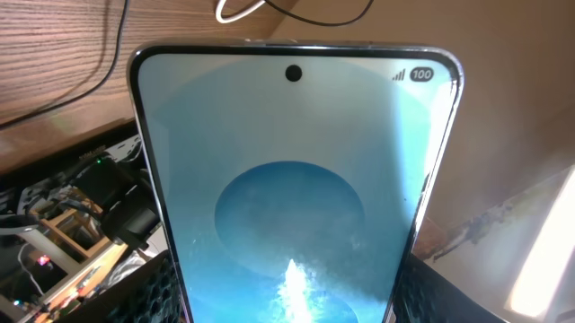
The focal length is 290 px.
Tell me the distance from the viewpoint to the spot at (499,113). [centimeters] Leave out the unit. -> 70.2
How far apart are the spot at (208,222) and the spot at (350,45) in real space, point to point in centimeters? Leave out the unit. -> 5.7
Depth to the spot at (350,45), please. [centimeters] Leave out the unit. -> 6.0
I want to know how far the spot at (122,90) is from the camera. [centimeters] Leave out the unit. -> 40.2
Measure how far the spot at (399,178) and the spot at (122,90) are from each other. [centimeters] Leave out the unit. -> 43.1
How far off is the spot at (516,147) from whoever took this picture in centimeters? Leave out the unit. -> 72.0
